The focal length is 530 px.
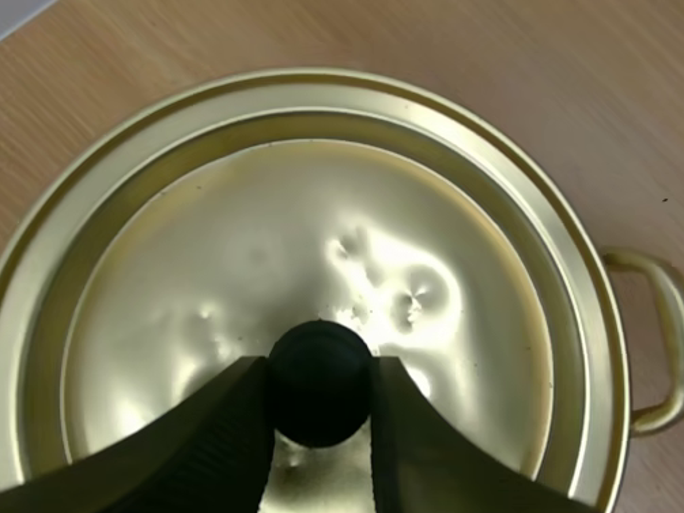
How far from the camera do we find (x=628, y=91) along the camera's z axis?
0.241m

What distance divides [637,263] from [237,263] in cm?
11.8

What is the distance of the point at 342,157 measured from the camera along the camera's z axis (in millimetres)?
158

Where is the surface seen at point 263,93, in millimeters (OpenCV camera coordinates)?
(-22, -47, 152)

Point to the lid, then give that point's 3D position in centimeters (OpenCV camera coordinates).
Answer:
[272,259], at (-2.0, 0.1, 15.5)

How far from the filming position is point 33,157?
0.257 m

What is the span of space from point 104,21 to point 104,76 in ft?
0.100

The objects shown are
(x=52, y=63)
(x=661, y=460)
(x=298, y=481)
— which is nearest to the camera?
(x=298, y=481)

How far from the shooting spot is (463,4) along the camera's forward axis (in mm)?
255

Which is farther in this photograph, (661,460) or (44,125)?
(44,125)

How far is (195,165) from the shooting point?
0.514ft

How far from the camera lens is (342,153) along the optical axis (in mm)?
159

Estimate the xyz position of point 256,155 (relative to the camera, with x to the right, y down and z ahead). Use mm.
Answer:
(-25, -30, 158)

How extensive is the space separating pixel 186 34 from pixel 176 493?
0.791 feet

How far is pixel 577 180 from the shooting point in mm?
236

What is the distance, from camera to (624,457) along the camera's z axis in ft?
0.469

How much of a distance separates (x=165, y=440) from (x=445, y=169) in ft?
0.357

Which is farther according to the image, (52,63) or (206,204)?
(52,63)
